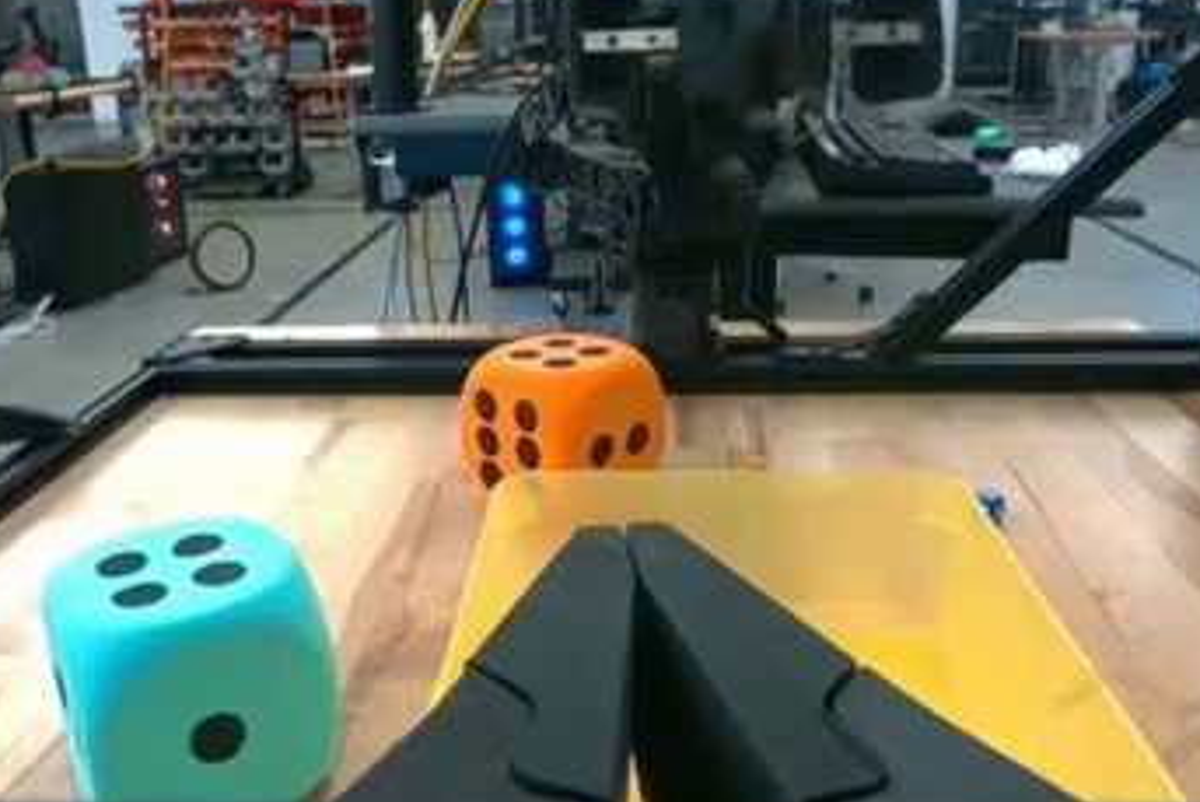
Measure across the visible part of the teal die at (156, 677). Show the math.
Physical size ≈ 8.3 cm
Opposite edges: (59, 697), (330, 643)
Apparent size = √((330 − 59)² + (697 − 643)²) = 276 px
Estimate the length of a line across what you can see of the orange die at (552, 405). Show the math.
Physical size ≈ 10.4 cm
Opposite edges: (463, 415), (661, 394)
Apparent size = √((661 − 463)² + (415 − 394)²) = 199 px
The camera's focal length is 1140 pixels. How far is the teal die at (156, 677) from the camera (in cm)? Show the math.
Depth = focal length × physical size ÷ apparent size = 1140 × 8.3 ÷ 276 = 34.3 cm
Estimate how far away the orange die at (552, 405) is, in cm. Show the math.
Depth = focal length × physical size ÷ apparent size = 1140 × 10.4 ÷ 199 = 59.6 cm
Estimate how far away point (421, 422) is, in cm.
73.4
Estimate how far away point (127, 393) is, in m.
0.77
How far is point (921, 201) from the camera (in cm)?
112.2
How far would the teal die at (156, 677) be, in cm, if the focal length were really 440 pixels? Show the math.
Depth = focal length × physical size ÷ apparent size = 440 × 8.3 ÷ 276 = 13.2 cm
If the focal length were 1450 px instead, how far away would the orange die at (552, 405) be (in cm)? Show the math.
Depth = focal length × physical size ÷ apparent size = 1450 × 10.4 ÷ 199 = 75.8 cm
